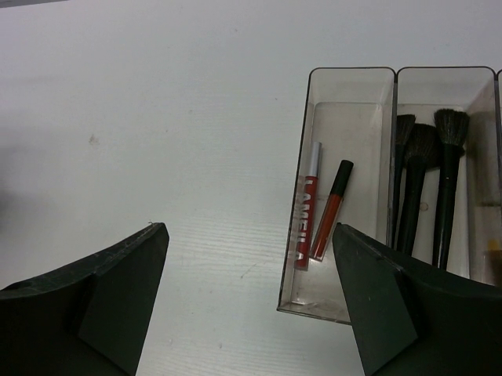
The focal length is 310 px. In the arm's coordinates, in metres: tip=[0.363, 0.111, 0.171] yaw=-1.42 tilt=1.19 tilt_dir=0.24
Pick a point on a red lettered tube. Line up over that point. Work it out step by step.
Red lettered tube: pixel (306, 211)
Going straight down, the gripper lands at: (287, 260)
Error right in the picture ≈ 0.021 m
Error up in the picture ≈ 0.046 m
Picture right, in the arm's axes = (cos(yaw), sin(yaw)) = (cos(-1.42), sin(-1.42)) = (0.150, -0.989)
Picture up, in the arm's axes = (-sin(yaw), cos(yaw)) = (0.989, 0.150)
Move = error right * picture right + error up * picture up = 0.021 * (0.150, -0.989) + 0.046 * (0.989, 0.150) = (0.049, -0.014) m
Target = tip + move = (0.363, 0.111) + (0.049, -0.014) = (0.412, 0.097) m
Length of the move = sqrt(0.049^2 + (-0.014)^2) = 0.051 m
Lined up already (within 0.02 m)? 0.051 >= 0.02, so no
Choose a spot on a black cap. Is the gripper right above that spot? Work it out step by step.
Black cap: pixel (341, 178)
Going straight down, the gripper lands at: (287, 260)
Error right in the picture ≈ 0.057 m
Error up in the picture ≈ 0.077 m
Picture right, in the arm's axes = (cos(yaw), sin(yaw)) = (cos(-1.42), sin(-1.42)) = (0.150, -0.989)
Picture up, in the arm's axes = (-sin(yaw), cos(yaw)) = (0.989, 0.150)
Move = error right * picture right + error up * picture up = 0.057 * (0.150, -0.989) + 0.077 * (0.989, 0.150) = (0.085, -0.045) m
Target = tip + move = (0.363, 0.111) + (0.085, -0.045) = (0.448, 0.066) m
Length of the move = sqrt(0.085^2 + (-0.045)^2) = 0.096 m
Lined up (within 0.02 m)? 0.096 >= 0.02, so no
